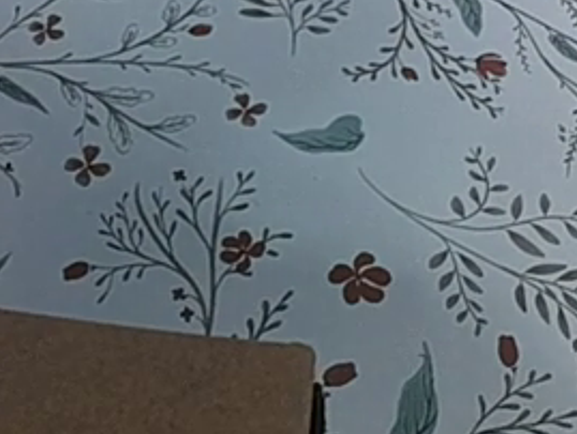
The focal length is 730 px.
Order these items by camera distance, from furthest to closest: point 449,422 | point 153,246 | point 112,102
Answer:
point 112,102
point 153,246
point 449,422

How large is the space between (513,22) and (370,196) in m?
0.094

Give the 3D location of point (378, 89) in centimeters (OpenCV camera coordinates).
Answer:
(3.1, -4.3, 24.4)

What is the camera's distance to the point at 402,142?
0.234 meters

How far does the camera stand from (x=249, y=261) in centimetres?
21.6

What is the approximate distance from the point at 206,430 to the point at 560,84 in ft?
0.665

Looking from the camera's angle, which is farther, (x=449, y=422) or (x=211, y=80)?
(x=211, y=80)

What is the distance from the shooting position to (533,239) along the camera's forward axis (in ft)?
0.720

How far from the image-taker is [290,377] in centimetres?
10.2

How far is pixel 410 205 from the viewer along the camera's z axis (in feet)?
0.736

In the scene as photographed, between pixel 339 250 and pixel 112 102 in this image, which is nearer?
pixel 339 250

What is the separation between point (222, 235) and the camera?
22.0 cm

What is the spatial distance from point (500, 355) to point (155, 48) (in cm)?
15.4

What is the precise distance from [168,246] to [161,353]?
0.378 feet

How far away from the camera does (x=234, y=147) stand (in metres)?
0.233

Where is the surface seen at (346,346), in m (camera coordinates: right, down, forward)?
(0.016, 0.037, 0.204)

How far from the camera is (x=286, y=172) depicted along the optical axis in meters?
0.229

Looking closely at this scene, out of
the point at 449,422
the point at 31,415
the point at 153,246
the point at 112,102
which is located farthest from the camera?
the point at 112,102

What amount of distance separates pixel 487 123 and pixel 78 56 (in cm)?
14.4

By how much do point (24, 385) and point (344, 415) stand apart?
0.387 ft

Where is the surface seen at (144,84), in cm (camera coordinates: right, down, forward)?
(-4.9, -4.5, 24.3)

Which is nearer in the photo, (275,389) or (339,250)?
(275,389)

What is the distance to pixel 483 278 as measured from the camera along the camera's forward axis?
0.214 m
